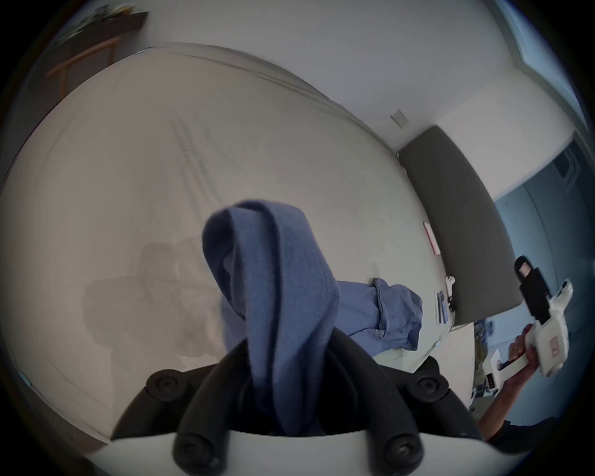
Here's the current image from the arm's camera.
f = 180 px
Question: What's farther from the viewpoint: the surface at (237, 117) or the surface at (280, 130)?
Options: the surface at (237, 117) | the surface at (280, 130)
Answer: the surface at (280, 130)

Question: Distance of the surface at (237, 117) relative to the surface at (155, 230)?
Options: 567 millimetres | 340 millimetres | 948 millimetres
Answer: 340 millimetres

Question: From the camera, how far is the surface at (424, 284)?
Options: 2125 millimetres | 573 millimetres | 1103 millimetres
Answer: 573 millimetres

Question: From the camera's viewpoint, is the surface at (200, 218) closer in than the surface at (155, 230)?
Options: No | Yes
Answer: No

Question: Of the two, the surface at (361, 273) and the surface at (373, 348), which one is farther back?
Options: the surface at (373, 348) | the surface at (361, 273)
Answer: the surface at (361, 273)

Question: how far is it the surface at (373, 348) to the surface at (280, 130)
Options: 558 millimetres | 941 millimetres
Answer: 558 millimetres

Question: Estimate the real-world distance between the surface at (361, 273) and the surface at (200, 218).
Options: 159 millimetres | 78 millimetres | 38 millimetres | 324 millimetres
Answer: 324 millimetres

